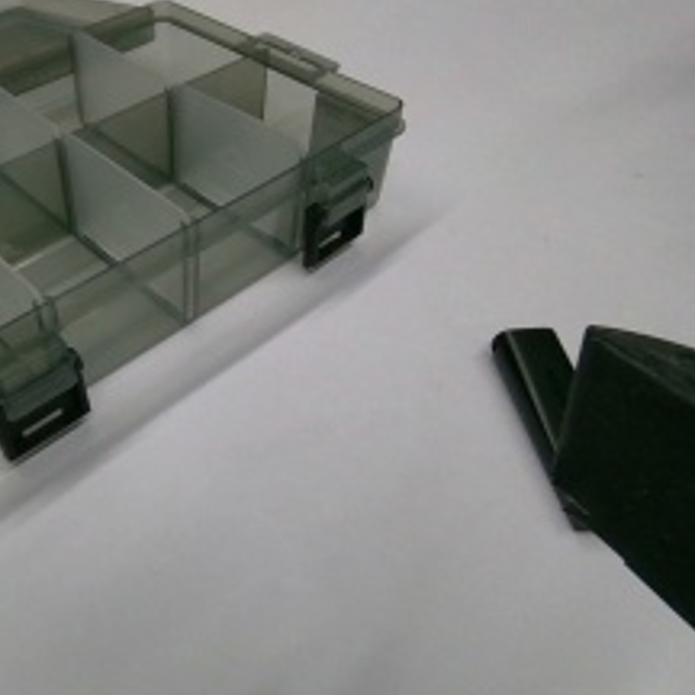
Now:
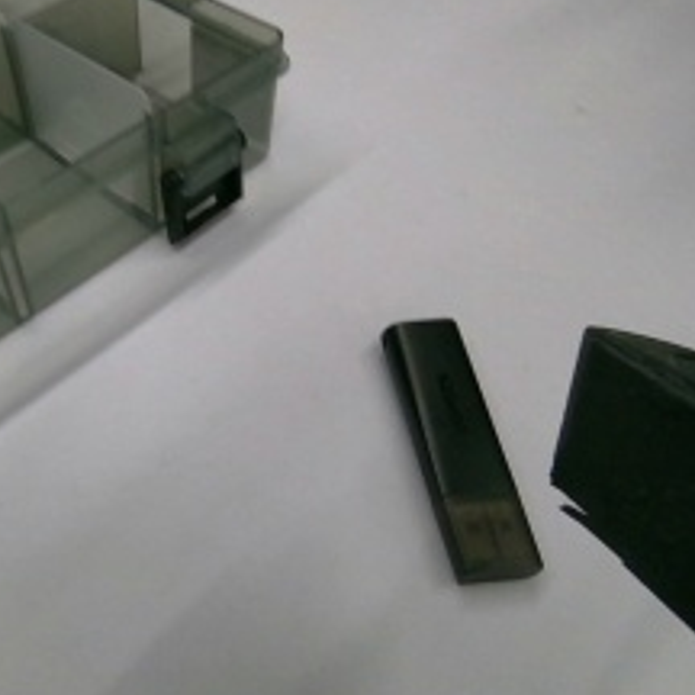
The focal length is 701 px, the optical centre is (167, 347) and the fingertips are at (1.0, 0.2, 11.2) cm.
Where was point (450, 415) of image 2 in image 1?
[559, 402]
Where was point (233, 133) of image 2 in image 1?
[364, 178]
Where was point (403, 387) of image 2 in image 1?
[516, 380]
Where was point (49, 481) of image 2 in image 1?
[225, 445]
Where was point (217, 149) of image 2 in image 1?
[352, 190]
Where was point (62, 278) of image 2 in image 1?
[216, 292]
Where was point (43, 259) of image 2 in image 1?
[206, 273]
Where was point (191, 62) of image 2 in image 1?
[312, 127]
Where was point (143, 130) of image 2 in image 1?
[297, 171]
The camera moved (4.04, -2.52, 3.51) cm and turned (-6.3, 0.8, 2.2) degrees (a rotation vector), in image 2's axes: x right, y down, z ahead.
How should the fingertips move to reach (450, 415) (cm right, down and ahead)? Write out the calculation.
Same point in image 1: (559, 402)
Lens distortion: small
With the camera's turn undone = (559, 402) rotated by (6.3, -0.8, -2.2) degrees = (546, 310)
Parallax in y = 310 - 415 = -105 px
Pixels from centre = 310 - 347 = -37 px
Depth = (focal length * move down - pixels from centre * move ahead) / parallax = (701 * (-2.52) - (-37) * 3.51) / (-105) = (-1766.52 - (-129.87)) / (-105) = -1636.65 / (-105) = 15.6 cm
Right of the camera = (x - centre x) * depth / focal length = (450 - 167) * 15.6 / 701 = 6.3 cm
Down from the camera = (y - centre y) * depth / focal length = (415 - 347) * 15.6 / 701 = 1.5 cm
Offset = (right, down, depth) - fingertips = (6.3, 1.5, 15.6) - (1.0, 0.2, 11.2) = (5.3, 1.3, 4.4) cm
Between the fingers? no
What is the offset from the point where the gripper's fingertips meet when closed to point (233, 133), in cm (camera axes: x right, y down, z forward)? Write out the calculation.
Same point in image 1: (364, 178)
Lens distortion: small
With the camera's turn undone = (364, 178) rotated by (6.3, -0.8, -2.2) degrees = (352, 87)
Parallax in x = 352 - 233 = 119 px
Pixels from centre = 352 - 167 = 185 px
Depth = (focal length * move right - pixels from centre * move ahead) / parallax = (701 * 4.04 - 185 * 3.51) / 119 = (2832.04 - 649.35) / 119 = 2182.69 / 119 = 18.3 cm
Right of the camera = (x - centre x) * depth / focal length = (233 - 167) * 18.3 / 701 = 1.7 cm
Down from the camera = (y - centre y) * depth / focal length = (133 - 347) * 18.3 / 701 = -5.6 cm
Offset = (right, down, depth) - fingertips = (1.7, -5.6, 18.3) - (1.0, 0.2, 11.2) = (0.7, -5.8, 7.1) cm
Between the fingers? no
